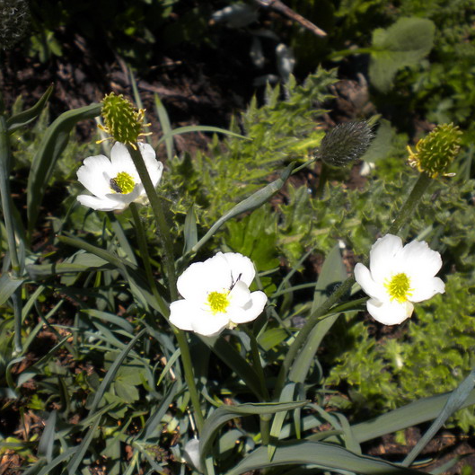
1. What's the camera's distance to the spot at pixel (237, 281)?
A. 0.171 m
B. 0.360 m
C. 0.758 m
A
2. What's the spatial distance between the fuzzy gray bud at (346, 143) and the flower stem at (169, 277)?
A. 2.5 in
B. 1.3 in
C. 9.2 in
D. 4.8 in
A
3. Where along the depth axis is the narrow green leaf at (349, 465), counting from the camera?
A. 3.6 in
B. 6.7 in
B
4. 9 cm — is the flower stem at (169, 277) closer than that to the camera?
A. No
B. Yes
A
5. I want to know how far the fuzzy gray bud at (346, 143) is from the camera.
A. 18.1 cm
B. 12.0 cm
A
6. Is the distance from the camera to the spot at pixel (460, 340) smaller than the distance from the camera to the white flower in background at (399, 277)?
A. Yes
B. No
B
